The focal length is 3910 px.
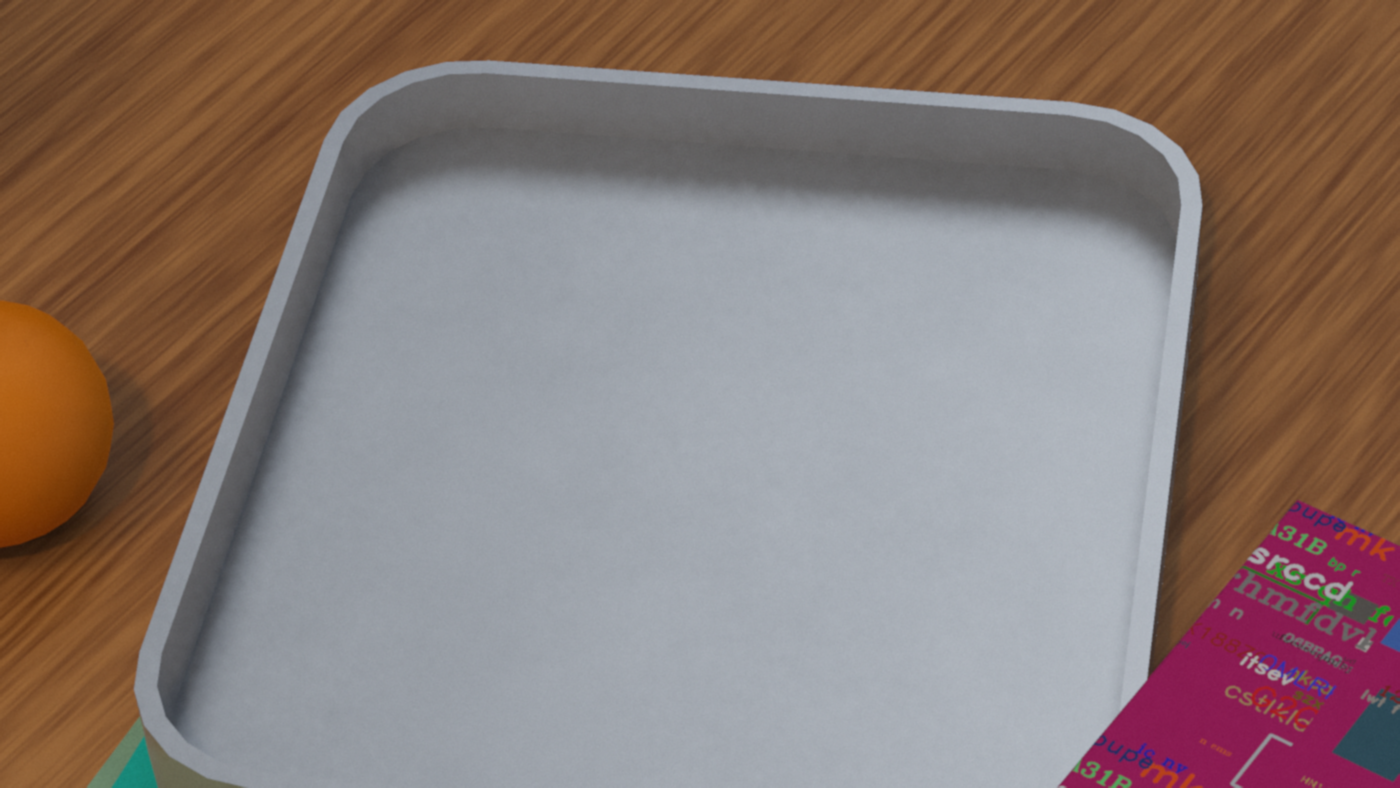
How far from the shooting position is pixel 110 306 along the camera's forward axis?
1005mm

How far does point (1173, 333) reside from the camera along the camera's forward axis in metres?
0.947

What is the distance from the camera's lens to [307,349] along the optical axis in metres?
0.985

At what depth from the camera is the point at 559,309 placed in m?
0.991

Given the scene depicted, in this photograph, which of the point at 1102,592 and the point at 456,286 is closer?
the point at 1102,592

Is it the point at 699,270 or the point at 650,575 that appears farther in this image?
the point at 699,270

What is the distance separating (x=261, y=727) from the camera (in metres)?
0.895

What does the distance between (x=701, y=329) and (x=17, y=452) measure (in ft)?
0.584

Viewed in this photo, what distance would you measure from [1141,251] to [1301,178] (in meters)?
0.053

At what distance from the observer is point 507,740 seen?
0.889 m

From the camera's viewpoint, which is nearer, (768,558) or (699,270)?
(768,558)

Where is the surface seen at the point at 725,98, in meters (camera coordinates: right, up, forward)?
(0.007, 0.077, 1.022)

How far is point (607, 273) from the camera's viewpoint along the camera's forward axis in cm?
100.0

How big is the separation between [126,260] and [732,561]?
19.6 cm

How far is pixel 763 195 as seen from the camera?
1.018 m

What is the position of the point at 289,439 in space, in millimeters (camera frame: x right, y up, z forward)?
(-101, -11, 962)

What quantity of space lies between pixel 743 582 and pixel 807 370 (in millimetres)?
73

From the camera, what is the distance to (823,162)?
1.026 m

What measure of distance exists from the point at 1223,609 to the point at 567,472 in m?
0.191

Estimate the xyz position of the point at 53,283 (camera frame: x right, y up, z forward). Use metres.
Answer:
(-0.167, 0.029, 1.012)

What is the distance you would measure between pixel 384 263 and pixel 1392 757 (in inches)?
12.83
